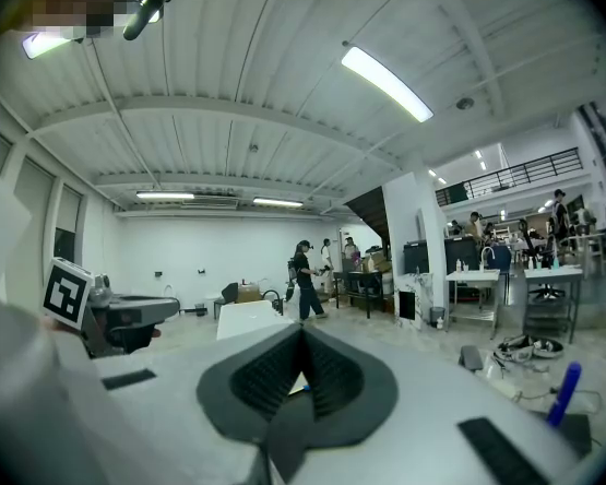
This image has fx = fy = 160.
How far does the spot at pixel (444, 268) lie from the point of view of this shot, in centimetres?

About 209.5 centimetres

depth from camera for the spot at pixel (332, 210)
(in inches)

About 204.8 inches

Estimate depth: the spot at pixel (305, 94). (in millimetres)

About 1402 millimetres

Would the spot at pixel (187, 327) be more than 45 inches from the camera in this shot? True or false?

True

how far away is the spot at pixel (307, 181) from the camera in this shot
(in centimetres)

About 348.5 centimetres

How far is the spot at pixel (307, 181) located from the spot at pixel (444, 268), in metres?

About 3.077 metres

